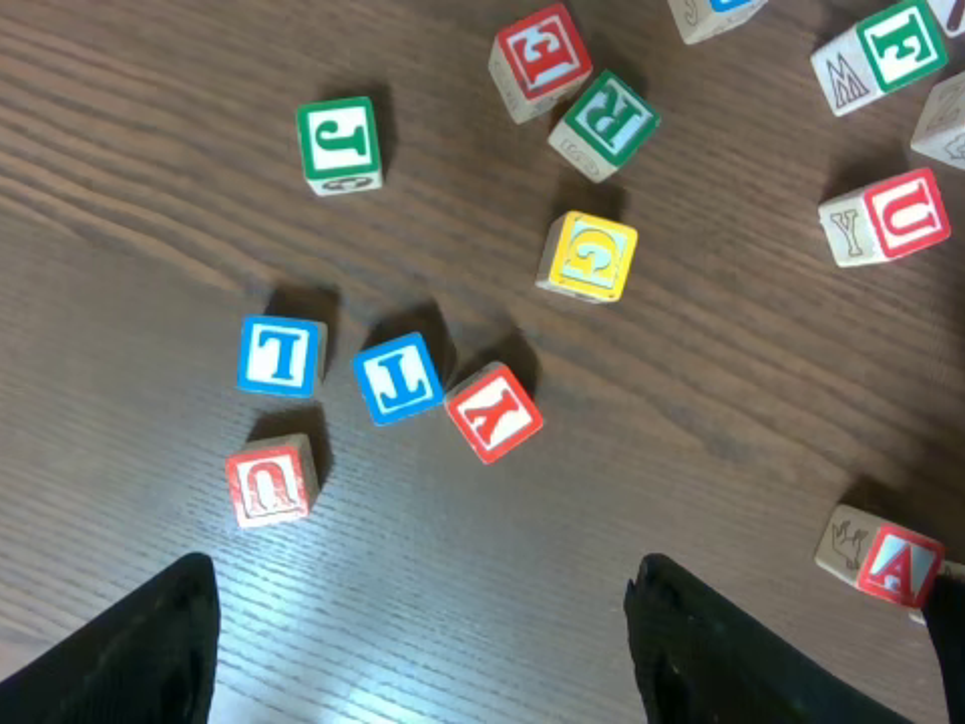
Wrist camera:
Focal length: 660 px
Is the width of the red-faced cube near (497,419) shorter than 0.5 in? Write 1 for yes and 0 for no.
0
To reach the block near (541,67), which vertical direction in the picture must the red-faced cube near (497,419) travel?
up
